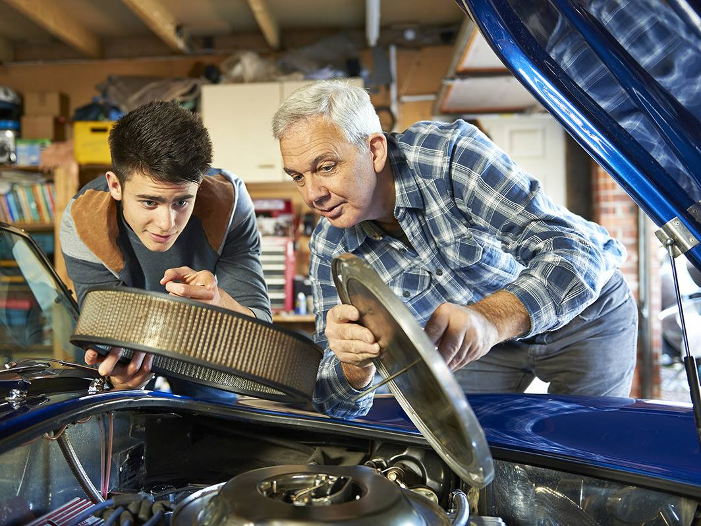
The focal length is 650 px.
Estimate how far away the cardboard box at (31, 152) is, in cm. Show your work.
Edge pixels: (16, 142), (51, 142)
Physical span ≈ 30.0 cm
Span in pixels = 51 − 16 = 35 px
Depth = focal length × physical span / span in pixels = 650 × 30.0 / 35 = 557.1 cm
